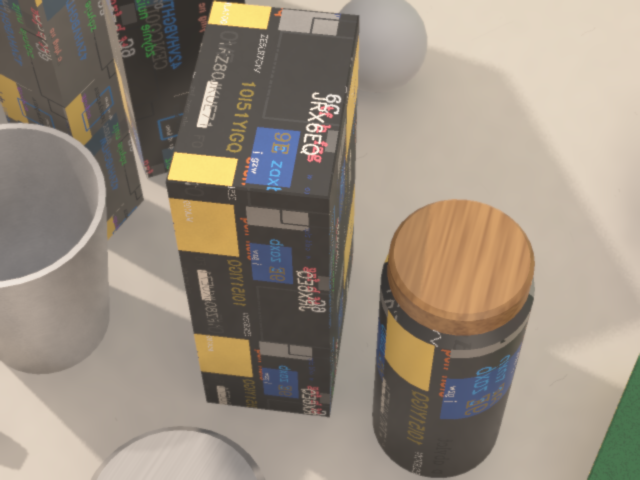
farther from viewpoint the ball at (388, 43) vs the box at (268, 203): The ball
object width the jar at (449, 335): 59 mm
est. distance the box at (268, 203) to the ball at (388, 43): 242 mm
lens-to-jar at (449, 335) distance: 468 mm
